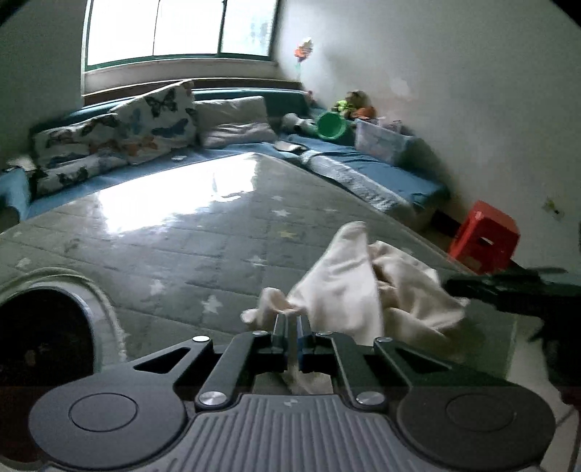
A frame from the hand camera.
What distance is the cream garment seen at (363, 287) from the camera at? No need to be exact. Approx. 0.24 metres.
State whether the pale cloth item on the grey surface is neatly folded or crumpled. Crumpled
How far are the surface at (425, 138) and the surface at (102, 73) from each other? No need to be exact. Approx. 2.74 metres.
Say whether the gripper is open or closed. The two fingers at the bottom of the view are spread apart, so the gripper is open.
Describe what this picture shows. A crumpled pale cloth item lies on a grey surface with a star pattern, with black gripper parts in the foreground and a cushioned blue bench with pillows under a window behind.
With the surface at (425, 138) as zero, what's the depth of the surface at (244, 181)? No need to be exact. Approx. -1.20 metres.
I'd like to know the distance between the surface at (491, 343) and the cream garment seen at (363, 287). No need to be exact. Approx. 0.22 metres.
